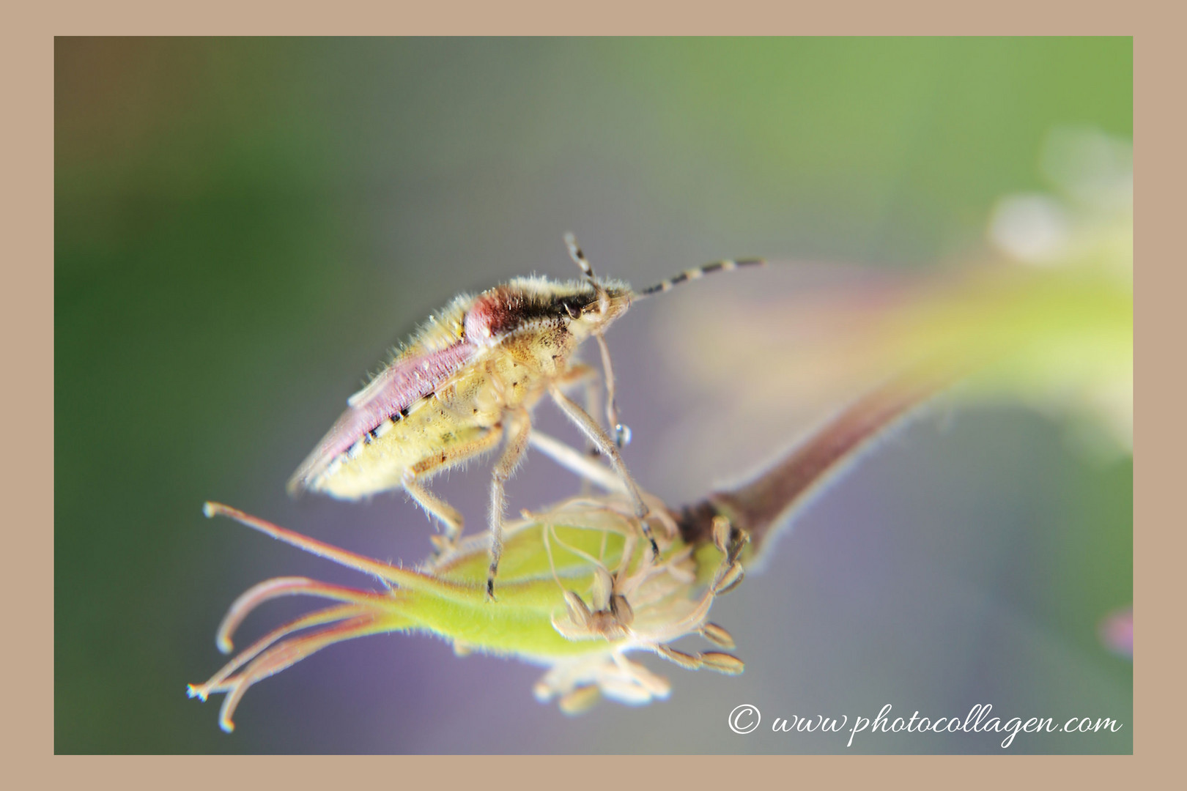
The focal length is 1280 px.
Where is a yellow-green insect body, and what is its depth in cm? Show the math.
Pixel: (478, 392)
Opposite edges: (292, 488), (758, 261)
Size in the image = sqrt((758 - 292)**2 + (488 - 261)**2) = 518 px
Actual size ~ 1.5 cm
Distance from the camera = focal length * actual size / size in the image = 1280 * 1.5 / 518 = 3.7 cm
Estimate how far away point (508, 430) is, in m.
0.038
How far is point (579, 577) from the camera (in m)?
0.034
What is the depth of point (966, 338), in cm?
4.8
